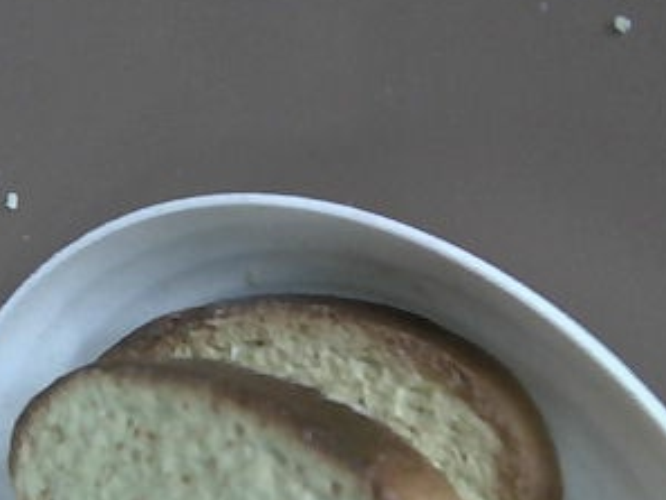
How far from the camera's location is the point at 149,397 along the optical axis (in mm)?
154

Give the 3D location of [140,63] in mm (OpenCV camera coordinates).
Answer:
(-43, -42, 233)

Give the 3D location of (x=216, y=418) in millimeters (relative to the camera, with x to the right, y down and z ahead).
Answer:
(-17, 24, 145)

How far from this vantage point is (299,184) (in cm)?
21.5

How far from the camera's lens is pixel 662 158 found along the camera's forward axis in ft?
0.586

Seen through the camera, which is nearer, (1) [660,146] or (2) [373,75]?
(1) [660,146]

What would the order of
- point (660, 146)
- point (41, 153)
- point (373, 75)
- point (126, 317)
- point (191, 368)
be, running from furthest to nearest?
point (41, 153) → point (126, 317) → point (373, 75) → point (660, 146) → point (191, 368)

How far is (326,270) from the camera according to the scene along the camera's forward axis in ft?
0.650

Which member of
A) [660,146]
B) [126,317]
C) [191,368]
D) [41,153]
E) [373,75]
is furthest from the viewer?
[41,153]

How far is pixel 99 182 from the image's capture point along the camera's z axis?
9.54 inches

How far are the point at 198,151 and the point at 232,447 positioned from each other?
9.9cm

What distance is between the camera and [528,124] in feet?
0.622

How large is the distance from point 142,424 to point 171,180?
8.8cm

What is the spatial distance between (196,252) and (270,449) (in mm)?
77

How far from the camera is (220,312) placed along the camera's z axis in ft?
0.665

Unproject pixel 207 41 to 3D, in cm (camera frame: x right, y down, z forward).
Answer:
(-2.7, -4.5, 22.4)

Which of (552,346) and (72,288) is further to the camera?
(72,288)

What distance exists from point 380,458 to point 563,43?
9.0cm

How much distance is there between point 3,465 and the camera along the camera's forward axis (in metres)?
0.240

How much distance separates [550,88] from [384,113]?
33 mm

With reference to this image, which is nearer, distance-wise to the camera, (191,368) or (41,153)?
(191,368)

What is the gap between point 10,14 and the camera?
0.252 metres

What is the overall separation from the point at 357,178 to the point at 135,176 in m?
0.058
